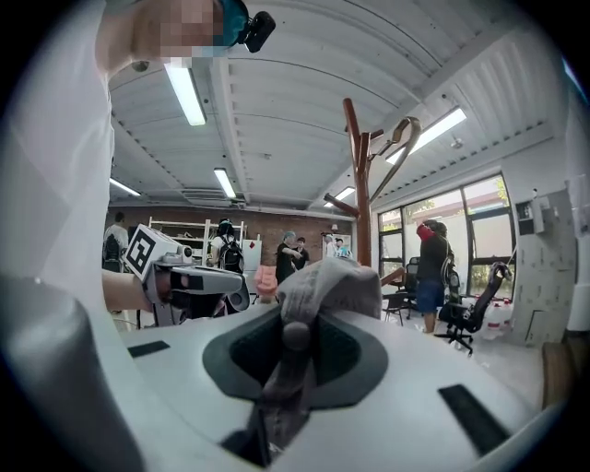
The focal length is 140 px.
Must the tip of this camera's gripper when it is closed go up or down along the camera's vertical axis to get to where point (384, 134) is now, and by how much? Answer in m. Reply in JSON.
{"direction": "up", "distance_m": 1.326}

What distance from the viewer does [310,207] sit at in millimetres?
4316

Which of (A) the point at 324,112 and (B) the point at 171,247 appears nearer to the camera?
(B) the point at 171,247

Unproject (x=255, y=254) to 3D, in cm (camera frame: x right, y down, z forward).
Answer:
(-112.2, 51.0, 363.6)

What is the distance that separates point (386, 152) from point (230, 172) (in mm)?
3095

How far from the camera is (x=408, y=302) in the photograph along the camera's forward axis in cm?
211.6

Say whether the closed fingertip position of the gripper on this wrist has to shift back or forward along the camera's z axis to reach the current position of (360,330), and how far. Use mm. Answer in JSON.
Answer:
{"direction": "back", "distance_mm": 29}

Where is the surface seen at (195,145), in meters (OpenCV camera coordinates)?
(-1.713, -1.533, 1.787)

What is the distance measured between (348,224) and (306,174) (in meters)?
2.74

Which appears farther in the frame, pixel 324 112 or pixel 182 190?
pixel 182 190

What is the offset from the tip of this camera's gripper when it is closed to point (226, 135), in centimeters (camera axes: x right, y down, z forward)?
(-93.4, -137.7, 138.1)

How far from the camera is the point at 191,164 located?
7.511 feet

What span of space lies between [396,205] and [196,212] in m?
6.02

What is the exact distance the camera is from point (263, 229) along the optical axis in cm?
431.4

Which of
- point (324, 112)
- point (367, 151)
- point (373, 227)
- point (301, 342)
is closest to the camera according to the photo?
point (301, 342)

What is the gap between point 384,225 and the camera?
3910mm

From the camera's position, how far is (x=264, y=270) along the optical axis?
11.400 feet

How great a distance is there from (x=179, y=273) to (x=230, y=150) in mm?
2276

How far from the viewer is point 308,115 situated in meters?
1.41

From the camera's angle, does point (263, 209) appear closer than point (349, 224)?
Yes

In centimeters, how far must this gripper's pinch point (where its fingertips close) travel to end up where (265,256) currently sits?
432.8

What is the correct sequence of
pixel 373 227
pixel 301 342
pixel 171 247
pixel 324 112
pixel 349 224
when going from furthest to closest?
pixel 349 224
pixel 373 227
pixel 324 112
pixel 171 247
pixel 301 342

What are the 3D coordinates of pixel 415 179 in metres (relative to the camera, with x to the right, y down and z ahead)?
(2.649, -1.277, 2.447)

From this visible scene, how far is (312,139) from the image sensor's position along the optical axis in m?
1.83

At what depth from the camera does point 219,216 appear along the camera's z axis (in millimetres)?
4058

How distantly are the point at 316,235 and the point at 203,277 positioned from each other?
179.00 inches

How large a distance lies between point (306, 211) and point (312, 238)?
91.2 cm
